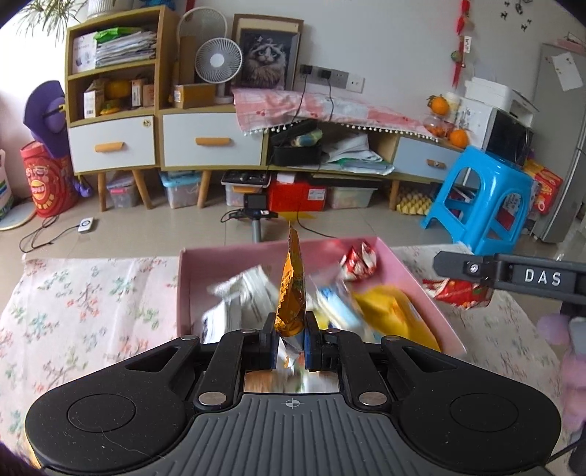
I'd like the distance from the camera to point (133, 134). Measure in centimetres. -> 77.4 cm or so.
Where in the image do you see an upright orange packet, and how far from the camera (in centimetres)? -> (291, 293), 11.5 cm
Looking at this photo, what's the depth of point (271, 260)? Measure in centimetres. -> Approximately 32.1 cm.
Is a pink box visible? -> Yes.
